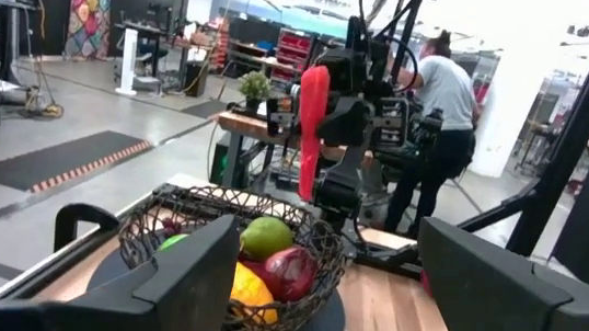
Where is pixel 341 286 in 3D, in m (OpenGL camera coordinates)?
(0.083, -0.215, -0.623)

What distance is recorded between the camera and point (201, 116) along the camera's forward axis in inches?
192.37

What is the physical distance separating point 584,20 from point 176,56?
18.894 ft

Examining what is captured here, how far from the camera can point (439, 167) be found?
235.0cm

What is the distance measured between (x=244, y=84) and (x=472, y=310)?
1888 mm

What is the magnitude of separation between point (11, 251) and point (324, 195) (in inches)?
70.82

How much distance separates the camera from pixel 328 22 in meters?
5.320

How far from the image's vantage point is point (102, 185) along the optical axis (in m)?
2.535

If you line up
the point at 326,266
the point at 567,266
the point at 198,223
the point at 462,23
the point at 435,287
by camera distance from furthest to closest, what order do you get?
the point at 462,23 > the point at 567,266 > the point at 198,223 > the point at 326,266 > the point at 435,287

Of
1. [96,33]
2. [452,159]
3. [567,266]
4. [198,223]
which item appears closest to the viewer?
[198,223]

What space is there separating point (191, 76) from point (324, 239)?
5684mm

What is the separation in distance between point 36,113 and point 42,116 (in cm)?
8.8

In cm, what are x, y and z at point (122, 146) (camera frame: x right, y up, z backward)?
(-159.4, 17.7, -330.9)

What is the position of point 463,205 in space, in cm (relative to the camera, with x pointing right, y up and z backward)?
(180.5, -42.6, -371.7)

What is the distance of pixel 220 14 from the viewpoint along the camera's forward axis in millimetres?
5585

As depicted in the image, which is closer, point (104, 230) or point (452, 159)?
point (104, 230)

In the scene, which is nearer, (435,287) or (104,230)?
(435,287)

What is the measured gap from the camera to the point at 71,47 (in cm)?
551.8

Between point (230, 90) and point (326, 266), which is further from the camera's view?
point (230, 90)

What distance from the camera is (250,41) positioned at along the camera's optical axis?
5646 mm

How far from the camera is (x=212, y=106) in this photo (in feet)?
18.111

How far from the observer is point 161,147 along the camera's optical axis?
352.0 centimetres

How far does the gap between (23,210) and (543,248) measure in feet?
13.561
